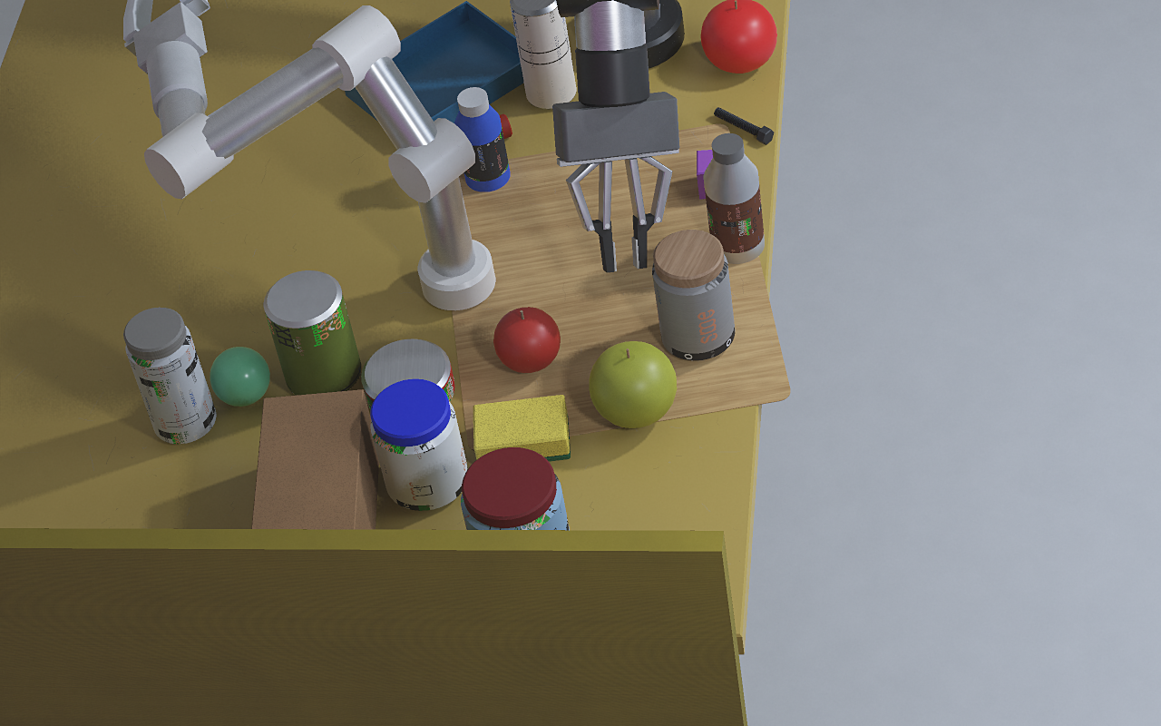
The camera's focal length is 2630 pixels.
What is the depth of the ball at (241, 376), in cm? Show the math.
True size ≈ 5.6 cm
Opposite edges: (209, 376), (269, 376)
Size in pixels = 269 - 209 = 60 px
Depth = focal length * true size / size in pixels = 2630 * 5.6 / 60 = 245.5 cm
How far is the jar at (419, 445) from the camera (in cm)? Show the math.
True size ≈ 12.1 cm
Opposite edges: (401, 380), (436, 508)
Size in pixels = sqrt((436 - 401)^2 + (508 - 380)^2) = 133 px
Depth = focal length * true size / size in pixels = 2630 * 12.1 / 133 = 239.3 cm
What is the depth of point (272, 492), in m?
2.315
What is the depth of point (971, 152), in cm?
356.4
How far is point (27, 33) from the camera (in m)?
2.934
